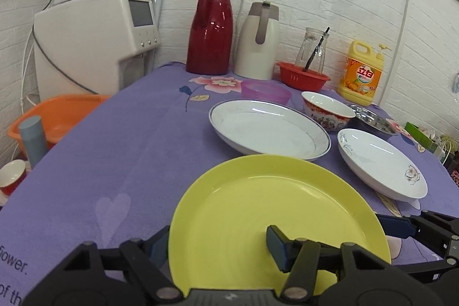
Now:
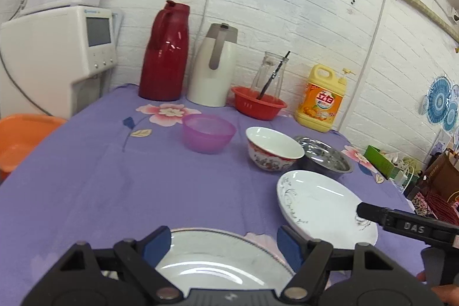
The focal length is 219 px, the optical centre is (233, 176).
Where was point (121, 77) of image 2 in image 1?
[164, 57]
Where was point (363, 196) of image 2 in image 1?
[409, 158]
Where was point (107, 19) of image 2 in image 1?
[147, 3]
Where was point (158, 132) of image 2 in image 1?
[215, 97]
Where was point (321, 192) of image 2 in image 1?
[374, 150]
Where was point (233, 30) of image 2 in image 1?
[274, 8]
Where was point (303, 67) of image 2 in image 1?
[341, 43]
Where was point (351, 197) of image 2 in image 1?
[400, 155]
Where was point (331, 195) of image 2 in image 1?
[382, 153]
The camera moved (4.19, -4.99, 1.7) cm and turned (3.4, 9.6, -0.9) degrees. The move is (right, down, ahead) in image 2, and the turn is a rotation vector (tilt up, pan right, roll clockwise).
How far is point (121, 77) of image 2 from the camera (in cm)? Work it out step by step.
In image 1: (164, 57)
Lens distortion: too large to triangulate
Depth by eye ≈ 66.1 cm
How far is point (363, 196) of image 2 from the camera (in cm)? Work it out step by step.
In image 1: (409, 158)
Lens distortion: too large to triangulate
Depth by eye ≈ 41.8 cm
